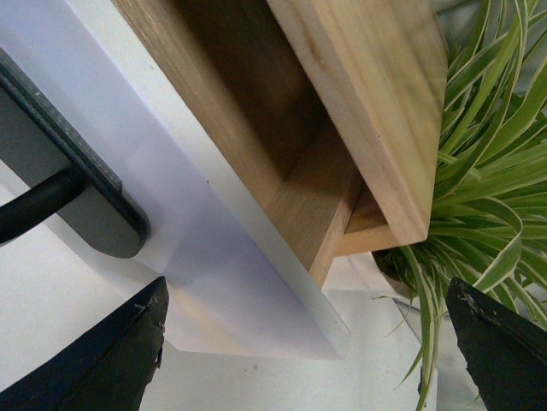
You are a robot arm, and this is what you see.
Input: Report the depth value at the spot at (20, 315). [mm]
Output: 195
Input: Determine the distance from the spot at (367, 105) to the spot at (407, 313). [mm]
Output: 568
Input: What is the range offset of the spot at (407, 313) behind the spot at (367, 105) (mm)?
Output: 485
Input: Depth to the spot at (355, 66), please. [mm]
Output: 107
